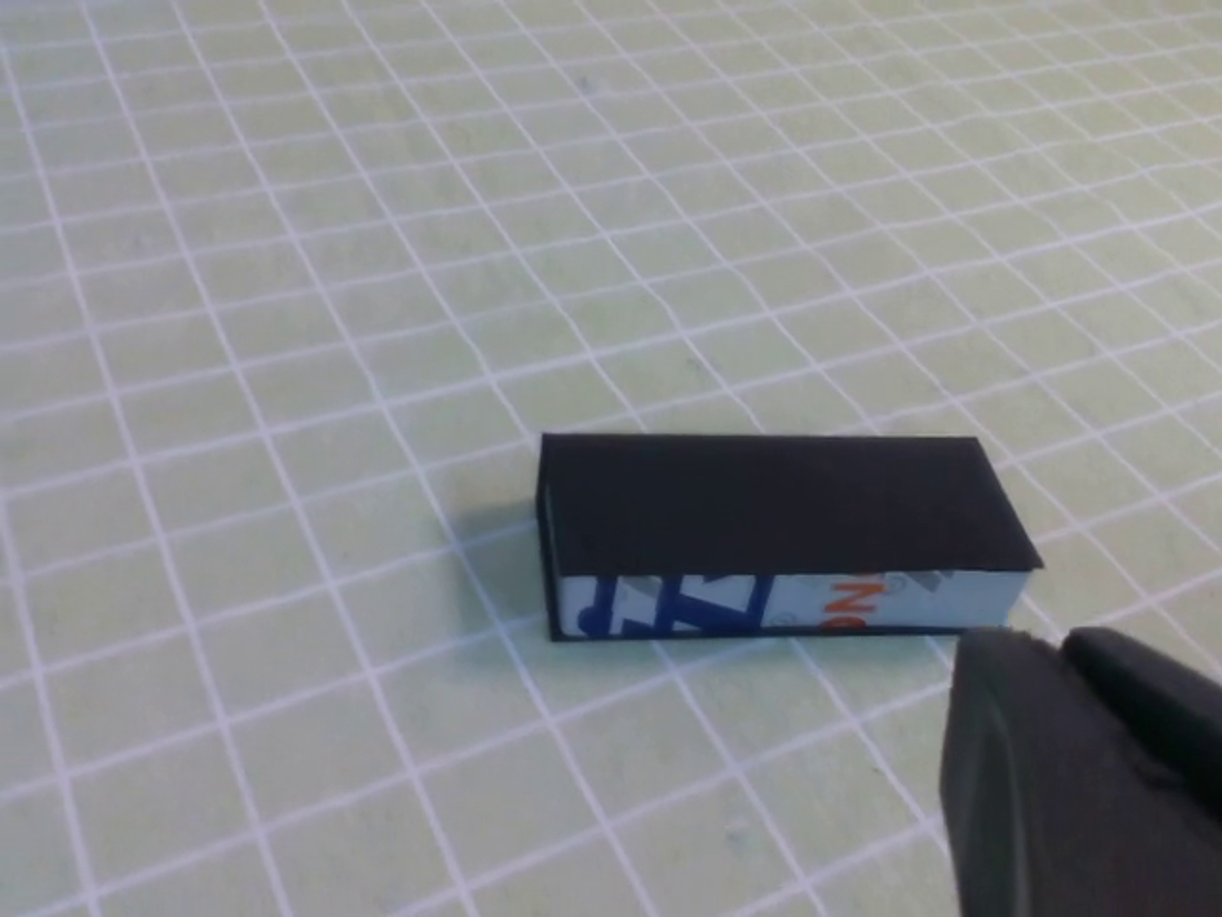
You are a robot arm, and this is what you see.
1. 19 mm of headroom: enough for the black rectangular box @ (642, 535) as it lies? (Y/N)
N.
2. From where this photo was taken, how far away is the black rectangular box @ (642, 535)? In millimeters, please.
Roughly 386 mm.
